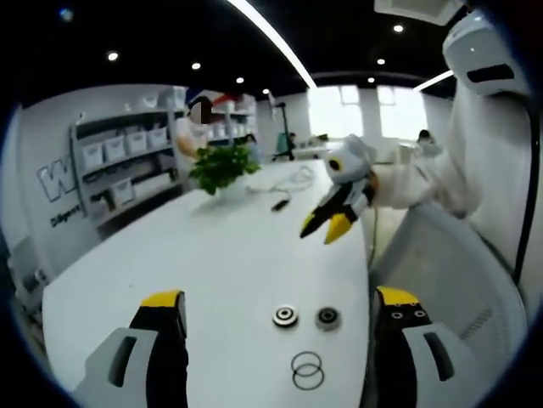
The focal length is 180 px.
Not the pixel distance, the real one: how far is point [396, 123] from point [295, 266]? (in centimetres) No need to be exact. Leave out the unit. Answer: 563
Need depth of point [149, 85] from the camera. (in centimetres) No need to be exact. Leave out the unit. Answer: 193
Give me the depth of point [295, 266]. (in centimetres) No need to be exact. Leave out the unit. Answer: 41
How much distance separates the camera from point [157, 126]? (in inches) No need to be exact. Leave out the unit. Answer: 87
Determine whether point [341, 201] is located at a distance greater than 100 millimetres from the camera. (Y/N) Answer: Y
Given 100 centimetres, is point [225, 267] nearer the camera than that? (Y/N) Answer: Y
